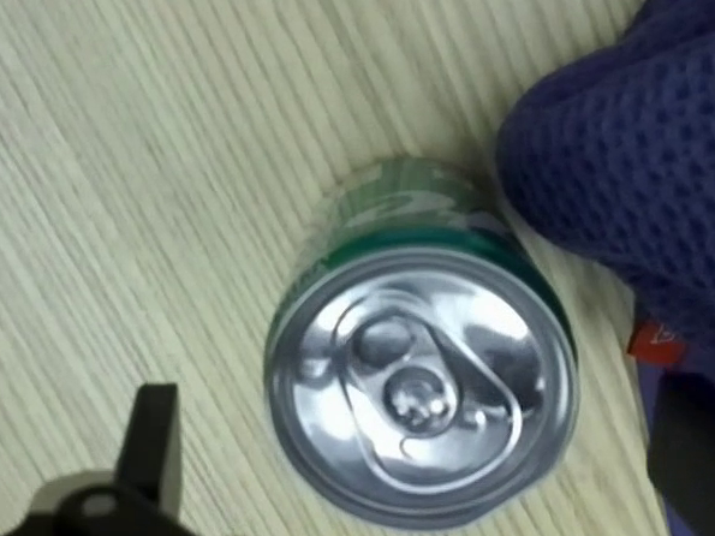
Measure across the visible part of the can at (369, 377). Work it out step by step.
Physical size ~ 5.4 cm
Endpoints: (278, 437), (537, 268)
Size in pixels = sqrt((537 - 278)**2 + (437 - 268)**2) = 309 px
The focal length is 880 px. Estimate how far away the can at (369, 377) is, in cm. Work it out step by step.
Depth = focal length * physical size / size in pixels = 880 * 5.4 / 309 = 15.4 cm
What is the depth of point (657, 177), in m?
0.176
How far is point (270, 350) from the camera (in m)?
0.159
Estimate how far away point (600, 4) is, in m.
0.225
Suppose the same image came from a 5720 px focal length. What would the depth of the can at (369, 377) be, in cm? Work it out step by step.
Depth = focal length * physical size / size in pixels = 5720 * 5.4 / 309 = 100.0 cm
